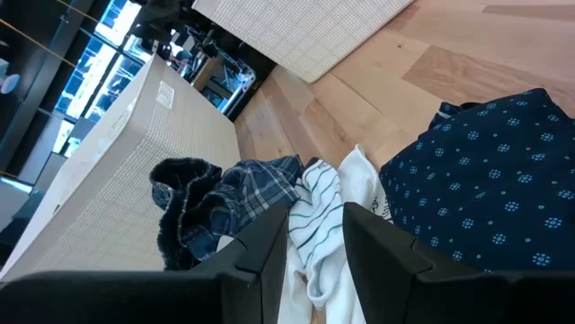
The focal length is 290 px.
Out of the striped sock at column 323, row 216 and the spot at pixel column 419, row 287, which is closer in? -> spot at pixel column 419, row 287
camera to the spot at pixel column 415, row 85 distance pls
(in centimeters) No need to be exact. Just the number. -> 31
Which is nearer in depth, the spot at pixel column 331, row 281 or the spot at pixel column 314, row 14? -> spot at pixel column 331, row 281
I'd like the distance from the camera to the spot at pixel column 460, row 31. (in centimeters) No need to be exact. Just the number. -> 30
